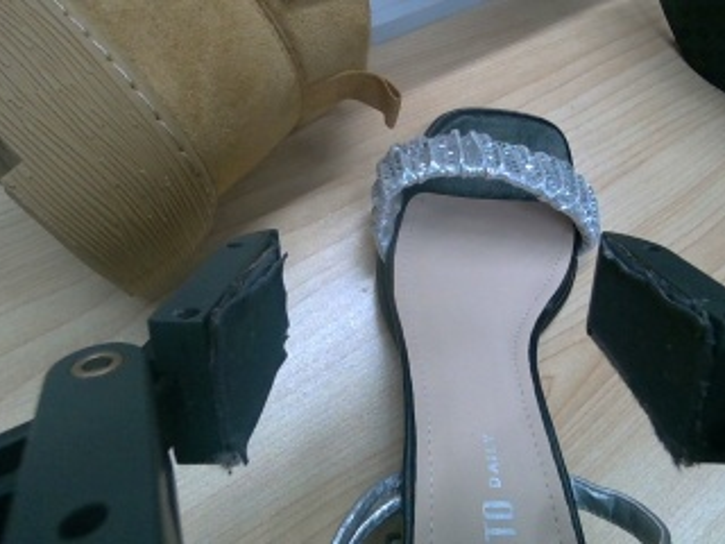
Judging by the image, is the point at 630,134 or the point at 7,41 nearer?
the point at 7,41

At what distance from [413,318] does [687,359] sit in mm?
112

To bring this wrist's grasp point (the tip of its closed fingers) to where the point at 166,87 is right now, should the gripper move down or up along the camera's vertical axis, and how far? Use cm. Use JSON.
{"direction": "up", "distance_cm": 5.1}

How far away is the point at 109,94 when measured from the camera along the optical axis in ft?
0.461

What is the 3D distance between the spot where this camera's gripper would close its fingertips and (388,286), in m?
0.086

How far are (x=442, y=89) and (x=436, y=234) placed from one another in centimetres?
10.1

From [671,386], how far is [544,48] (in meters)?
0.264

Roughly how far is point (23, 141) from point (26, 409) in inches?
3.86

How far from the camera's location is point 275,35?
16.9 centimetres

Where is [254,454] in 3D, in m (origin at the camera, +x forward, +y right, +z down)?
(0.178, -0.038, 0.065)

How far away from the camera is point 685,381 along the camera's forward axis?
0.073 meters

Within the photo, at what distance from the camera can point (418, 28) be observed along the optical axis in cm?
28.0

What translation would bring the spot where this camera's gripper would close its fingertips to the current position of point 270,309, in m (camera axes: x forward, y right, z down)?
(-0.007, -0.033, 0.012)

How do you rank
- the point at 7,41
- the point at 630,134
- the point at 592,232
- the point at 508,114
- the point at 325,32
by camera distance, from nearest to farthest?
the point at 7,41
the point at 325,32
the point at 592,232
the point at 508,114
the point at 630,134

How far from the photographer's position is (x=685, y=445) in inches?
2.91

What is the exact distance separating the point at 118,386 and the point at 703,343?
0.274ft

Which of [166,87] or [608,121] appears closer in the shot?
[166,87]

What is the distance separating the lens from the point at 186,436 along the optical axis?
8.0 cm

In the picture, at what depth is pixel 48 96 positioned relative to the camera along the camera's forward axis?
134 mm

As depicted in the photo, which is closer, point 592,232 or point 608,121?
point 592,232

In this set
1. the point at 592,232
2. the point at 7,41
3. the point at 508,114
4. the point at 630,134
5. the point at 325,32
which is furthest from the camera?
the point at 630,134

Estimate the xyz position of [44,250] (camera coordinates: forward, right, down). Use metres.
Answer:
(0.205, -0.125, -0.008)

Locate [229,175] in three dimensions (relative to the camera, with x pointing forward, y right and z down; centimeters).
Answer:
(18.2, -4.7, -3.5)

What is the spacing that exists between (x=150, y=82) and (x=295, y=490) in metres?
0.140

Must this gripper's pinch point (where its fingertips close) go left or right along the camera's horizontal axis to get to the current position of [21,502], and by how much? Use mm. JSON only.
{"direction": "left", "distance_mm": 49}

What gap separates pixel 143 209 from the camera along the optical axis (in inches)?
5.85

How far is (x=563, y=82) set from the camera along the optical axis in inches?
10.75
